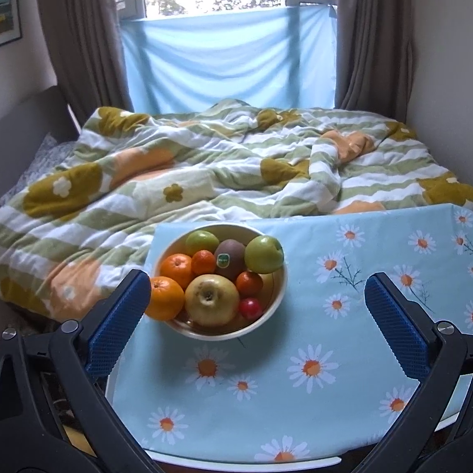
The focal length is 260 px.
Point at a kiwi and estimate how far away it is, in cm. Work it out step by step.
Position in the image: (229, 255)
Endpoints: (216, 260), (244, 259)
Size in the image = √((244 - 216)² + (260 - 259)²) = 28 px
Real size ≈ 3.9 cm
Distance = focal length · real size / size in the image = 260 · 3.9 / 28 = 36.2 cm
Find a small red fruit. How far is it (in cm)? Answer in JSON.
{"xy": [250, 308], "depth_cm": 30.5}
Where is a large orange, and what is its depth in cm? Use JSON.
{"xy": [167, 297], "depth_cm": 27.3}
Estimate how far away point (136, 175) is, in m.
0.858
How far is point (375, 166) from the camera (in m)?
0.920
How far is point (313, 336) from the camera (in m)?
0.301
